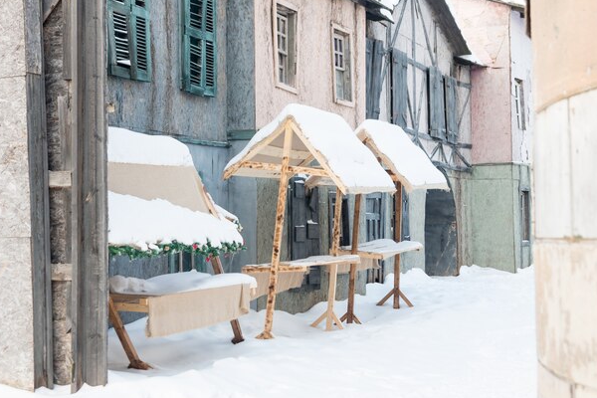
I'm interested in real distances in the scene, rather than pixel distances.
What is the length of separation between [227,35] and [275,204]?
2.22m

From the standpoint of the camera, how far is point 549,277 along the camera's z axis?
2.91m

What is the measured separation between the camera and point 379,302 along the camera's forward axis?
39.1 feet

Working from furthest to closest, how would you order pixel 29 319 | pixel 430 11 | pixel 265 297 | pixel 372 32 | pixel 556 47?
pixel 430 11 > pixel 372 32 > pixel 265 297 > pixel 29 319 > pixel 556 47

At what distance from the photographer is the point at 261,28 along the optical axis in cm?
1016

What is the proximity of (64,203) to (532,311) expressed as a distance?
288 inches

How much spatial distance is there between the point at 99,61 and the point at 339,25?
7172 millimetres

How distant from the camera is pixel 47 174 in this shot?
5475 millimetres

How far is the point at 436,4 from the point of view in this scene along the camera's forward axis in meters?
17.9

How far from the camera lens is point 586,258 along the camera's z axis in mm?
2649

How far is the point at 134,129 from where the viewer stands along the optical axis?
847 cm

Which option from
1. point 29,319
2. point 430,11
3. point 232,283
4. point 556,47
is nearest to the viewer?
point 556,47

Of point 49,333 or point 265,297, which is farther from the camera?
point 265,297

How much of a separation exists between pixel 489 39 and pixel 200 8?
1195 centimetres

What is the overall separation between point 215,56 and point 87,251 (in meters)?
4.79

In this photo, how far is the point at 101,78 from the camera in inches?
224

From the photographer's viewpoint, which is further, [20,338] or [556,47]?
[20,338]

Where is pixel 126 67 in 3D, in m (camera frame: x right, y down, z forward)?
(-1.79, -1.38, 8.38)

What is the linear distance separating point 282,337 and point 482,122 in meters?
13.1

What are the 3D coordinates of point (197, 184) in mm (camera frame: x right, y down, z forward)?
(-932, -133, 7402)

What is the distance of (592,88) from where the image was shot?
8.63ft

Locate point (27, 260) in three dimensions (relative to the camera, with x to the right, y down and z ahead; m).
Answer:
(-1.80, 0.41, 5.33)

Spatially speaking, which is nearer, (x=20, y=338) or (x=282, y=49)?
(x=20, y=338)
